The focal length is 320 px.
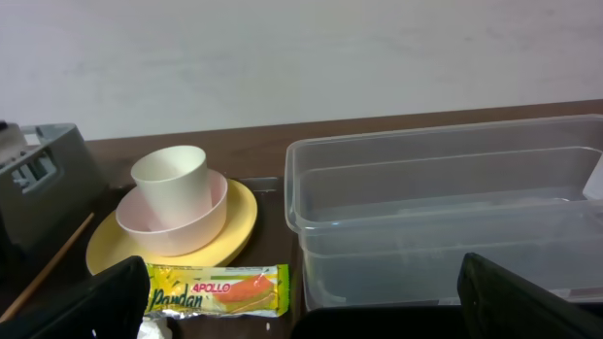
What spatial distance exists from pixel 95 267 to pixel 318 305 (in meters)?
0.222

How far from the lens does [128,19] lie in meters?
0.525

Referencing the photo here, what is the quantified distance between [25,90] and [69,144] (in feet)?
0.993

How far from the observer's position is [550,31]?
20.78 inches

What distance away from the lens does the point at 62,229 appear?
38.3cm

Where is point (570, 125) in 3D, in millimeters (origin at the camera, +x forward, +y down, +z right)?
(312, -43, 266)

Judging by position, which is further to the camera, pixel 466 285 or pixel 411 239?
pixel 411 239

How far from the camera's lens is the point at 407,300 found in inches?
10.04

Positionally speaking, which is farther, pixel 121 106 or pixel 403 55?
pixel 121 106

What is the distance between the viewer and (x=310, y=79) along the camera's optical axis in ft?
1.884

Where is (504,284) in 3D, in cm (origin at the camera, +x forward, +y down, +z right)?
(7.4, 2.7, 4.7)

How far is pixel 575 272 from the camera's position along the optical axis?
0.247 meters

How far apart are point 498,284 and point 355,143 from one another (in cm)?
24.4

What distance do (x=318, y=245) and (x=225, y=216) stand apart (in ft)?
0.538

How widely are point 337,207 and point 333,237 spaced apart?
148 millimetres

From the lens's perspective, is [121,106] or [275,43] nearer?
[275,43]

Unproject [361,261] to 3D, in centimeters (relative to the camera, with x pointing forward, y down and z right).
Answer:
(23.2, 6.8, 4.4)

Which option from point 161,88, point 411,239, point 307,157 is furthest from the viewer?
point 161,88

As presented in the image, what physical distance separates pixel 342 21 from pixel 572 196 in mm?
401

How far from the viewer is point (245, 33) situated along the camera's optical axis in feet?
1.755

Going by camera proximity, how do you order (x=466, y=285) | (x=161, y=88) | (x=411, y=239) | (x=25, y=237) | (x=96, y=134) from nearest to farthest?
(x=466, y=285)
(x=411, y=239)
(x=25, y=237)
(x=161, y=88)
(x=96, y=134)

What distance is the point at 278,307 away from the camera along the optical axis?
262mm

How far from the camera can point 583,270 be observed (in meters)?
0.246
